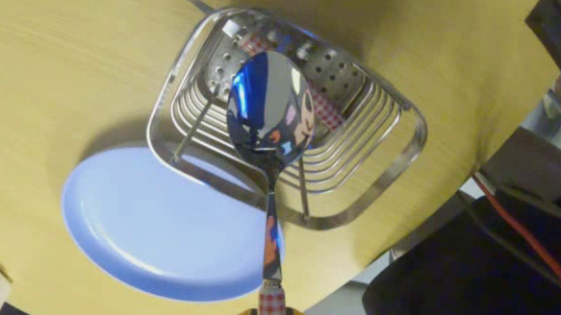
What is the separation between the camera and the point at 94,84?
196mm

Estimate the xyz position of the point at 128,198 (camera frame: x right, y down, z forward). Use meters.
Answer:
(-0.128, 0.037, 0.241)

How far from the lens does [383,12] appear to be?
0.175 metres

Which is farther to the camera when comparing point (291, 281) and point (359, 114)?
point (291, 281)

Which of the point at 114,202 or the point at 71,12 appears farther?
the point at 114,202

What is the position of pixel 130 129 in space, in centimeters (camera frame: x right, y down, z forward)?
(-11.0, -2.6, 21.4)

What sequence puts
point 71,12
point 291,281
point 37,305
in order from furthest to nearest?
point 37,305 → point 291,281 → point 71,12

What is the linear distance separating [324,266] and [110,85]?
25.8cm

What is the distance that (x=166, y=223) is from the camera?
0.842 feet

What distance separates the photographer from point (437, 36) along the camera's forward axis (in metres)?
0.180

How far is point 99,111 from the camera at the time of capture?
0.206 m

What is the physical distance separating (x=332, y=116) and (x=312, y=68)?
0.128 feet

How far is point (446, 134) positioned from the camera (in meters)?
0.217

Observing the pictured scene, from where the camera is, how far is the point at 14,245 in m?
0.283

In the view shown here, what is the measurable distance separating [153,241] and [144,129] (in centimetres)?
12.5

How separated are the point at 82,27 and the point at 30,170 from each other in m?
0.163

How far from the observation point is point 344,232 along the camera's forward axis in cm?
26.5

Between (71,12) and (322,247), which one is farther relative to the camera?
(322,247)

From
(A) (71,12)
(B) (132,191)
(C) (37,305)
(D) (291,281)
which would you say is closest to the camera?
(A) (71,12)

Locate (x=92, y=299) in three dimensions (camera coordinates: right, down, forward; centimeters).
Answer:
(-25.4, 21.0, 32.7)

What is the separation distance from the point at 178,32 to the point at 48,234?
0.280 meters

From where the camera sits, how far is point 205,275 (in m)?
0.278

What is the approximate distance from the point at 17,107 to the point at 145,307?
30.6 centimetres
